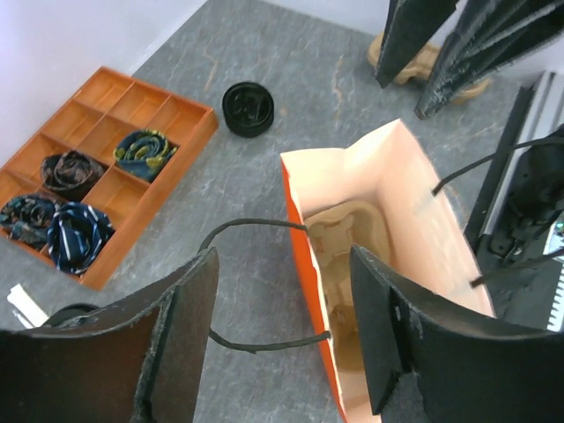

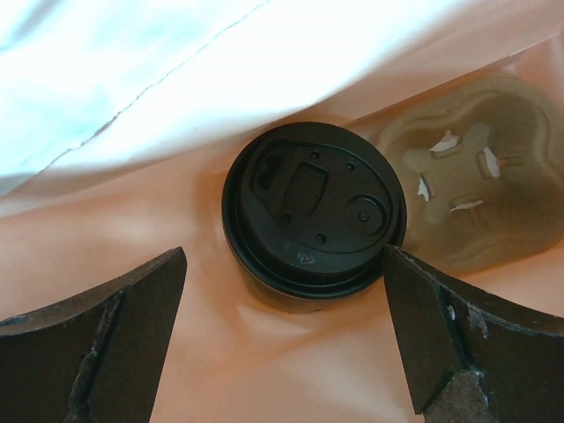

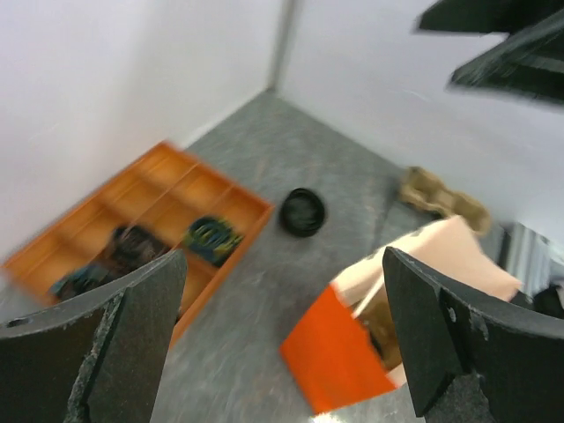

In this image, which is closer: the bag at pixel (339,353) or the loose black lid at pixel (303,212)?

the bag

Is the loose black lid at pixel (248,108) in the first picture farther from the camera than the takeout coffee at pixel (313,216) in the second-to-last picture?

yes

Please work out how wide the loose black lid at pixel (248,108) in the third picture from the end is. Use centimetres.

8.8 cm

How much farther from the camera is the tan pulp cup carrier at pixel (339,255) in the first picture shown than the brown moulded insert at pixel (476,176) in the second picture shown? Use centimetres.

25.5 cm

